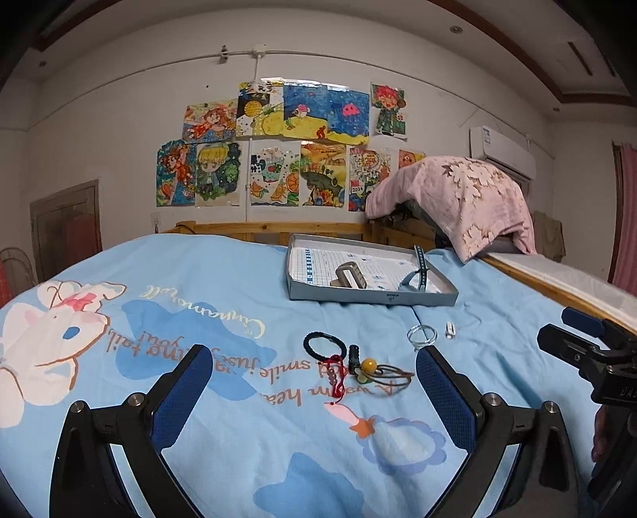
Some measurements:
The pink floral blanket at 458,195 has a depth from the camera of 64.7 cm.
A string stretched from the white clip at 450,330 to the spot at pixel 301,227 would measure 104.9 cm.
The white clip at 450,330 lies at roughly 35.1 cm from the camera.
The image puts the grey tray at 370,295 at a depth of 42.1 cm.
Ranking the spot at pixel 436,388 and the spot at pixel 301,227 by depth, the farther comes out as the spot at pixel 301,227.
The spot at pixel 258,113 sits 108.8 cm from the camera.
